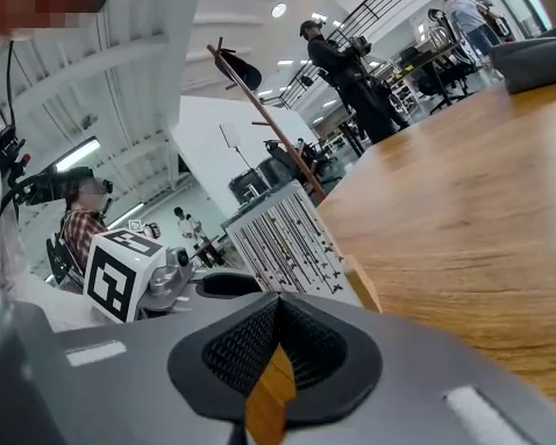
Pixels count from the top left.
1. Relative to the spot at pixel (296,191), how far back does the spot at pixel (219,169) sit?
277.4 cm
2. Between the spot at pixel (173,56) and the spot at pixel (122,235), which is further from where the shot was taken?
The spot at pixel (173,56)
3. Distance of the spot at pixel (411,138) from the lens?
47.9 cm
